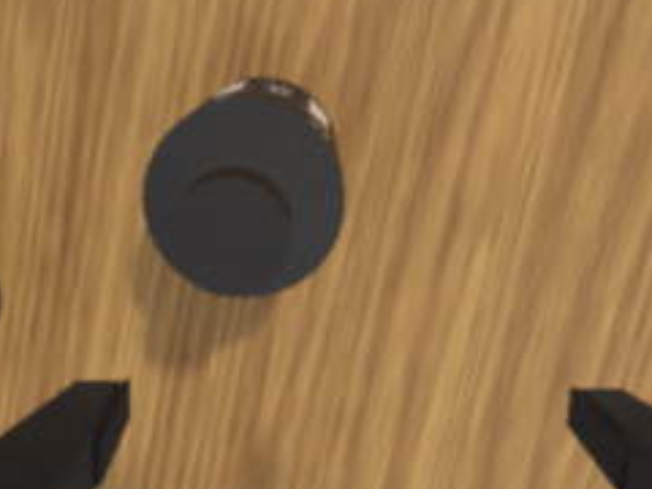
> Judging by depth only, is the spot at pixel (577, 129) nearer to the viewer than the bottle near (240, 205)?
No.
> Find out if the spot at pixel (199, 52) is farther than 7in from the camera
Yes.
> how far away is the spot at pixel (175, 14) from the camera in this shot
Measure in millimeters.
About 288mm.
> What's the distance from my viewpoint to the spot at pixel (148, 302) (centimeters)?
Approximately 32.1cm.
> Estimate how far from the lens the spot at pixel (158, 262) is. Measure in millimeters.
Roughly 316mm from the viewpoint.
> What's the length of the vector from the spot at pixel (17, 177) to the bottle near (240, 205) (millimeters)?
It's about 161mm.
